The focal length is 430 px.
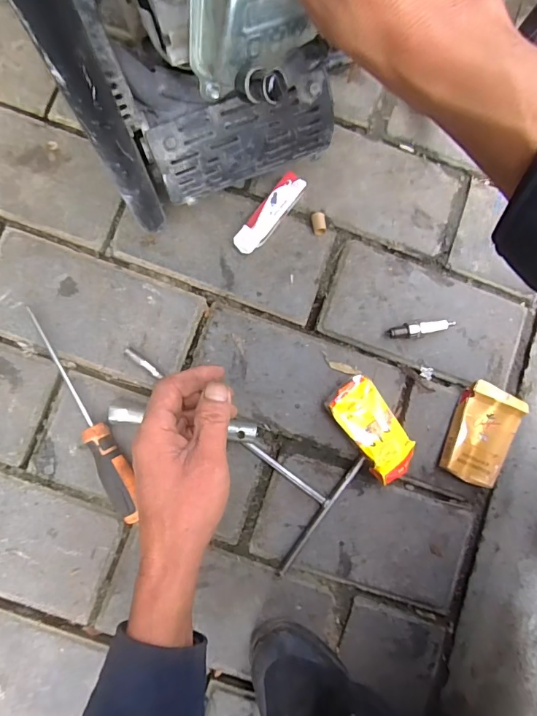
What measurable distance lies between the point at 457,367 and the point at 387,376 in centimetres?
8.7

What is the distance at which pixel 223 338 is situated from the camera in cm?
48.2

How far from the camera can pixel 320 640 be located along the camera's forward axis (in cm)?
46.2

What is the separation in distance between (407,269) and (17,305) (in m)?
0.447

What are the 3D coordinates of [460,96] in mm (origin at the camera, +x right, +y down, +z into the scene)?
(91, -123, 202)

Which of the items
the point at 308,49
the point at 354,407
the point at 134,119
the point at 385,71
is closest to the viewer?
the point at 385,71

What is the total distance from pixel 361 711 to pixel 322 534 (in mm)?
153

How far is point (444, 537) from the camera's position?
0.485 meters

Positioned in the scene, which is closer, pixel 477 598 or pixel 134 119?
pixel 134 119

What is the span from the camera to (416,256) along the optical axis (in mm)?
515

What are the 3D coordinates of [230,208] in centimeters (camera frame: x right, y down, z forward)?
(-4.3, -17.2, 49.5)

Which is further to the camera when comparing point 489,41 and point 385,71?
point 385,71

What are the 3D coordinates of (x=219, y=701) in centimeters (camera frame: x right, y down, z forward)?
(-5.2, 36.5, 45.5)

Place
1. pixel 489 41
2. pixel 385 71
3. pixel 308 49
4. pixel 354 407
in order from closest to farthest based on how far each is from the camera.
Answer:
pixel 489 41, pixel 385 71, pixel 308 49, pixel 354 407

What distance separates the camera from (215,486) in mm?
281

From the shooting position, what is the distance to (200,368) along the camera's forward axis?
338 mm

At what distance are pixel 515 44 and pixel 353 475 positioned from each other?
39.0 cm

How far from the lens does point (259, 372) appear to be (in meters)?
0.481

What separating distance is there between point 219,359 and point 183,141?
8.68 inches

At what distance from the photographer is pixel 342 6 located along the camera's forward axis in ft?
0.696

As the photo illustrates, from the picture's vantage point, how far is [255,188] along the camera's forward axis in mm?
508

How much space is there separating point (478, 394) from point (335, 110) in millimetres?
375
